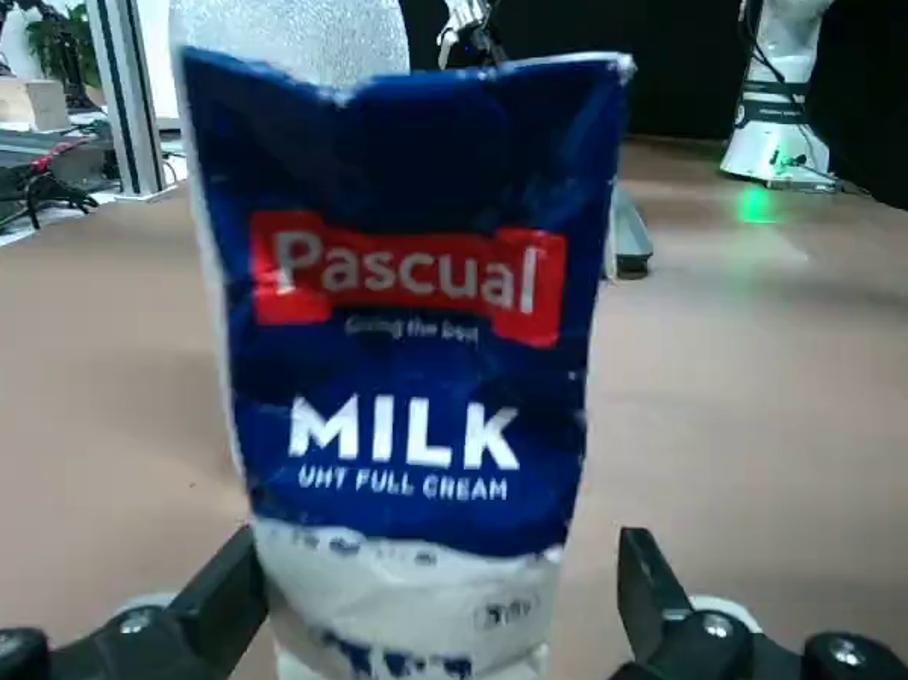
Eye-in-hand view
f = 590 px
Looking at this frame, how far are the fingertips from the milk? 2.8 in
